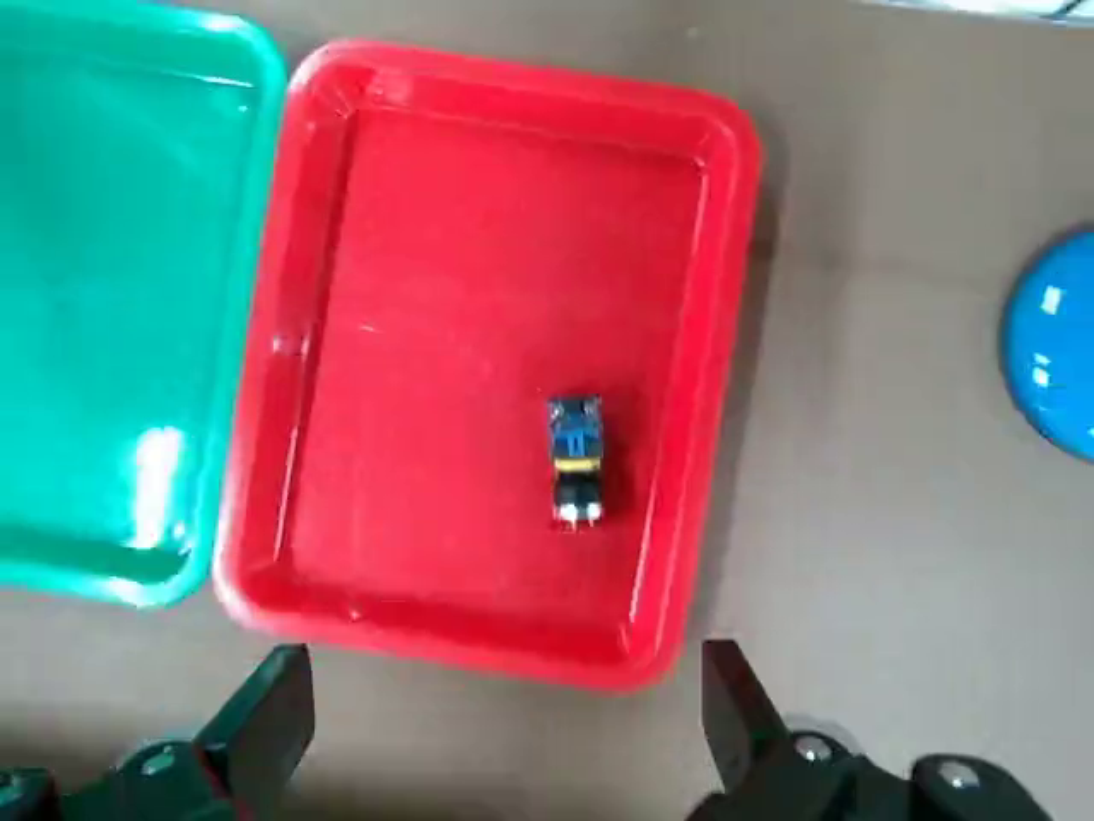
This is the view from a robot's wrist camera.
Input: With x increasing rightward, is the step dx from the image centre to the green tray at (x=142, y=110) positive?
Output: no
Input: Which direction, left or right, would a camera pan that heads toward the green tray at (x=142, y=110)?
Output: left
